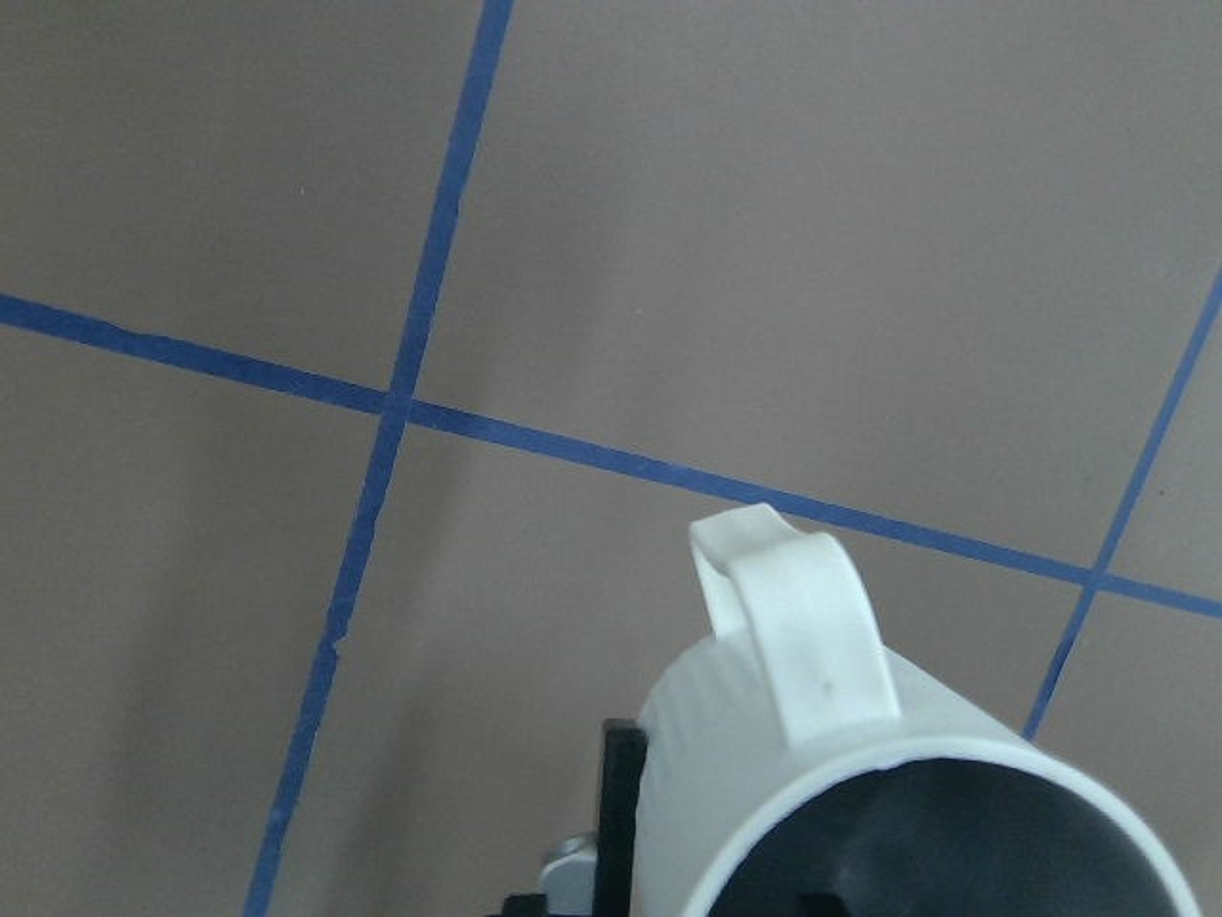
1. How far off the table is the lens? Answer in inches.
13.7
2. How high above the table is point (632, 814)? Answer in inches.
8.5
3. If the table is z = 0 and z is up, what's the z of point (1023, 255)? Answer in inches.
0.0
